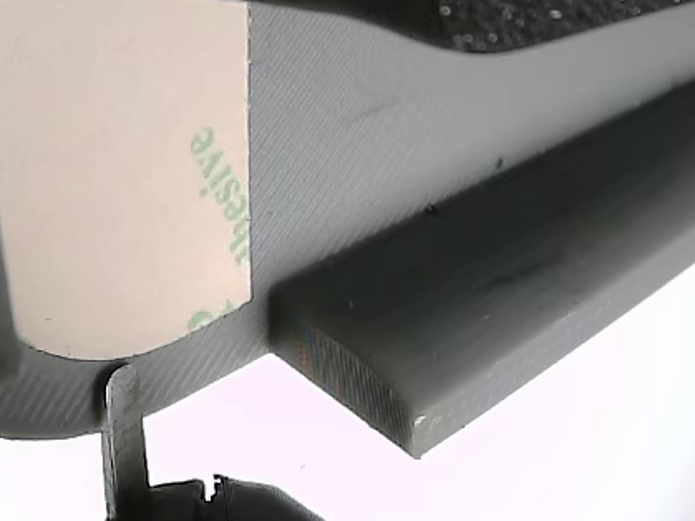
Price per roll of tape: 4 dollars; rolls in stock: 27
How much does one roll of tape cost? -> 4 dollars
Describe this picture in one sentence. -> A close-up shows a grey plastic part with a long raised bar and a beige adhesive patch, with a thin metal tip near the bottom left, against a bright white background.
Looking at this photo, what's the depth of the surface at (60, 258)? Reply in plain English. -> From the viewpoint of this photo, the surface at (60, 258) is 92mm away.
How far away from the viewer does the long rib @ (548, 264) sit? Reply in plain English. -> The depth of the long rib @ (548, 264) is 124mm.
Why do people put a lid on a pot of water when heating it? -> A lid keeps heat in, so the water boils sooner.
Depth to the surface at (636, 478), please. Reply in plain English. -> The picture puts the surface at (636, 478) at a depth of 401mm.
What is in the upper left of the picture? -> It is a beige adhesive patch with a rounded lower end.
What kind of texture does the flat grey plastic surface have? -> Fine diagonal lines
